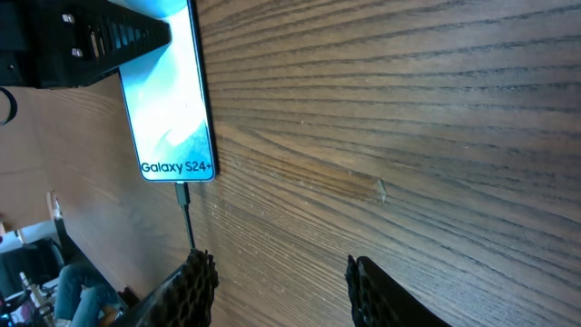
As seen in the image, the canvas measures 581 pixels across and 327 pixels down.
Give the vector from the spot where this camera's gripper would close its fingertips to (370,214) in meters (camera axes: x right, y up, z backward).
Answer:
(0.049, 0.004, -0.079)

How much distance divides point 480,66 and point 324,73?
0.252 feet

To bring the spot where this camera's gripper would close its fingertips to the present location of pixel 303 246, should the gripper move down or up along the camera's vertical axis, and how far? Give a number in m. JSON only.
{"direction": "down", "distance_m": 0.028}

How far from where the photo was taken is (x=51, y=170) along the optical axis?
0.706m

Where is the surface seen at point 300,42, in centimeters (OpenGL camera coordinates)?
(0.7, 7.1, -17.4)

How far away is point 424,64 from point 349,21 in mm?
45

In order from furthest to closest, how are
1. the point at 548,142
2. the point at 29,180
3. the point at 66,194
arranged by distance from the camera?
the point at 29,180 > the point at 66,194 > the point at 548,142

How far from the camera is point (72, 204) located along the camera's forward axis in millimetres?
658

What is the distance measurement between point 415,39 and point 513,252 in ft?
0.348

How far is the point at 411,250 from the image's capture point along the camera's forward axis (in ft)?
0.535

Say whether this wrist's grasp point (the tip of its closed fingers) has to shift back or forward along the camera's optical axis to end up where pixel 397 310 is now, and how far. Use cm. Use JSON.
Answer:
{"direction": "back", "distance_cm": 3.3}

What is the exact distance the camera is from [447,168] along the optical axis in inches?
5.53

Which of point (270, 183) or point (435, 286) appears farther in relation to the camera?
point (270, 183)

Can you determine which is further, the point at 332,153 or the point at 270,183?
the point at 270,183

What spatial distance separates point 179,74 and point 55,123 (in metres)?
0.498

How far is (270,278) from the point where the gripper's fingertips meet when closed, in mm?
174

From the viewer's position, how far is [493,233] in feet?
0.442

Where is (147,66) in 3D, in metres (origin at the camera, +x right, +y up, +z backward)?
(-0.120, 0.081, -0.250)

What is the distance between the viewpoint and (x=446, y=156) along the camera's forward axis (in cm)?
13.9

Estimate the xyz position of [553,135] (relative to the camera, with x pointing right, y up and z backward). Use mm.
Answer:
(103, 10, -113)

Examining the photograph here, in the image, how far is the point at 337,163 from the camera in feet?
0.590

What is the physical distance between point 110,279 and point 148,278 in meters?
0.224

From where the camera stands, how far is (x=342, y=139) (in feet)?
0.568

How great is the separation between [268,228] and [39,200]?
81.0 centimetres

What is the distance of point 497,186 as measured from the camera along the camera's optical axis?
129 millimetres

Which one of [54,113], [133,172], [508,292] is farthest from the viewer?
[54,113]

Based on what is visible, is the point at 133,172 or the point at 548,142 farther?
the point at 133,172
